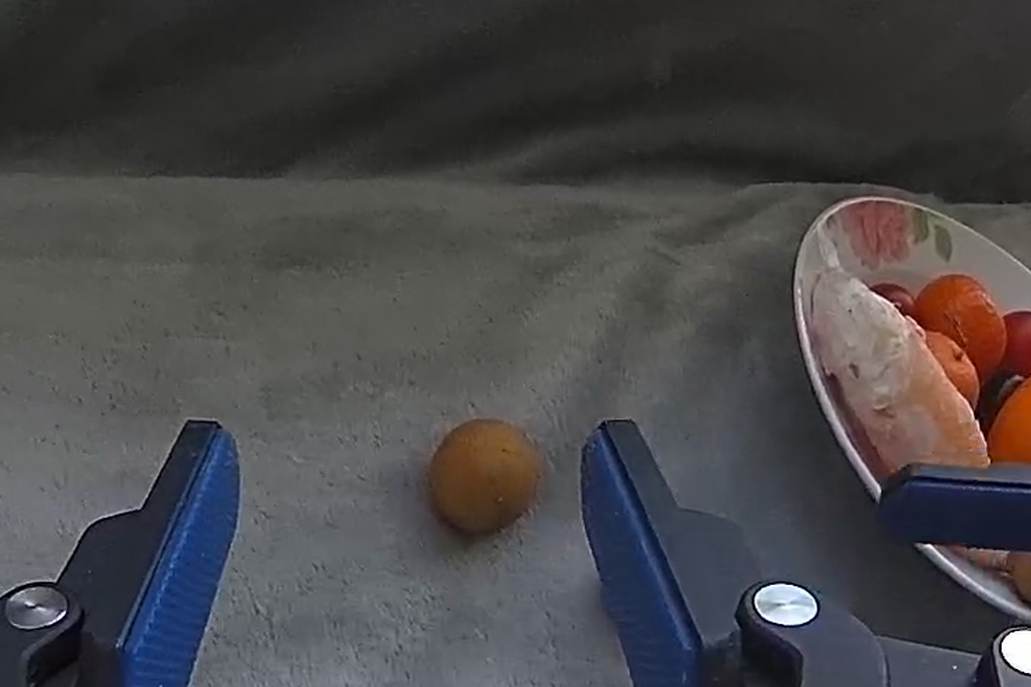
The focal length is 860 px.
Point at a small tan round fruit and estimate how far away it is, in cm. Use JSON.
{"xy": [486, 473], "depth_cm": 18.7}
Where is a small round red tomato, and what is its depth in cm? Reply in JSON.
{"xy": [1030, 340], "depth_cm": 25.6}
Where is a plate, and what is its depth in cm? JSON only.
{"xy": [883, 239], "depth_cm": 29.1}
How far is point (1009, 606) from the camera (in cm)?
17.2
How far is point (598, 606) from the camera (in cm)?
18.6
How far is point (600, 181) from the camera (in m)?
0.326
